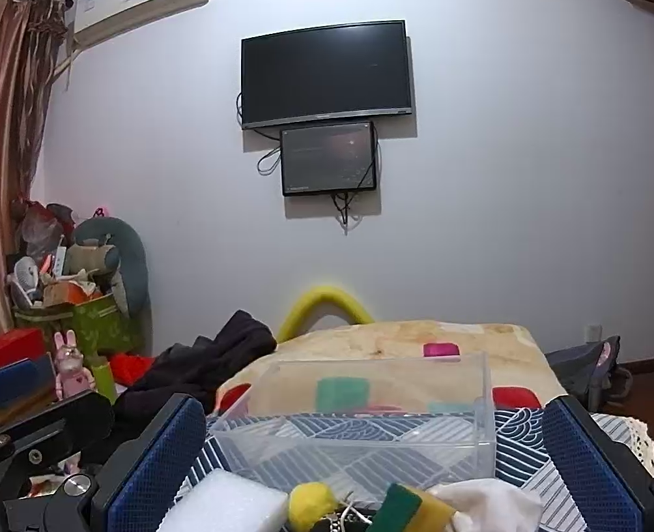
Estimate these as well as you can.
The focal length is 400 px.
camera distance difference point (65,59) vs the white sock at pixel (491,531) - 1.6 metres.
farther object (point (244,270) | point (472,469)) - Point (244,270).
farther from viewpoint point (220,519) vs point (611,199) - Point (611,199).
viewer distance to point (97,205) - 1.9 metres.
depth of point (150,73) - 1.7 metres.
distance from point (65,59) to the white sock at pixel (491,531) - 2.7 metres.
